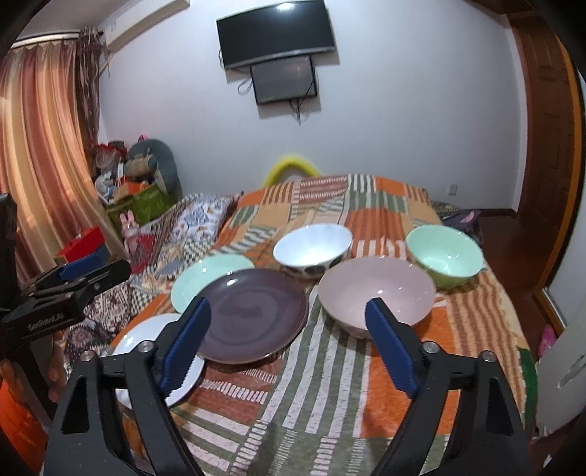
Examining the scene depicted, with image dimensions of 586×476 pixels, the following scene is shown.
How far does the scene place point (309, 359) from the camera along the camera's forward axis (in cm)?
24.8

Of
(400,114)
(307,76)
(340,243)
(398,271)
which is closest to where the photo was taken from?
(398,271)

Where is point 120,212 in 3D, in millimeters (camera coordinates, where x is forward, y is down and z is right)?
(1313, -224, -1210)

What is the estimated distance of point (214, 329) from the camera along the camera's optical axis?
308mm

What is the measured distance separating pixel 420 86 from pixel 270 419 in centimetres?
178.3

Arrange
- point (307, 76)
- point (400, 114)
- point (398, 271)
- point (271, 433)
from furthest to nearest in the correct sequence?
point (400, 114) → point (307, 76) → point (398, 271) → point (271, 433)

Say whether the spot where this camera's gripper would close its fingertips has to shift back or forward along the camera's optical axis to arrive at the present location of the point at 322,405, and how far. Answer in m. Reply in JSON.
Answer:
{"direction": "forward", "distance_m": 0.064}

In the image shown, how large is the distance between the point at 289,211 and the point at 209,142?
1.101 m

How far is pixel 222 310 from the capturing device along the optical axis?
34.1 centimetres

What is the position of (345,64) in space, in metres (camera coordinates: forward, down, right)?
(1.081, -1.142, 0.377)

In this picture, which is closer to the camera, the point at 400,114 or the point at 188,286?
the point at 188,286

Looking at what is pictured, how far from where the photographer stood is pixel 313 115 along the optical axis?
1306 millimetres

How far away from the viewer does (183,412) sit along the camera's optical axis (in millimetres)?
199

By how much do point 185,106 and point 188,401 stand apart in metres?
1.758

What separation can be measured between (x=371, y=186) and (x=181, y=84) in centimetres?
153.2

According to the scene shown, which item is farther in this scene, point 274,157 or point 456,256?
point 274,157

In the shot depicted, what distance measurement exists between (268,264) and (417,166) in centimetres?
147.5

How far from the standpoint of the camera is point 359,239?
46.6cm

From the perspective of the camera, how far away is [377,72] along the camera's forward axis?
1.073 meters

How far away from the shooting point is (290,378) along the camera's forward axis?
23.1cm

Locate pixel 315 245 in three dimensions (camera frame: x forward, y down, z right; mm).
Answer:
(456, 4, 59)

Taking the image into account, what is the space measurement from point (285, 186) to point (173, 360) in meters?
0.837

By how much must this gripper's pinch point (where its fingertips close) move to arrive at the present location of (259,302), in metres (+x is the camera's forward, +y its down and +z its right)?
(0.215, 0.056, -0.044)

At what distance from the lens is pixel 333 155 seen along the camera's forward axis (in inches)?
56.69

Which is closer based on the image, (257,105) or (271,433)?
(271,433)

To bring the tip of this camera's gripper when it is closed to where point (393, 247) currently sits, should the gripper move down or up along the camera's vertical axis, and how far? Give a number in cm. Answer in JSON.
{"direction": "up", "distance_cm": 2.8}

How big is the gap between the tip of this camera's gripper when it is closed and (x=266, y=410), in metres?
0.160
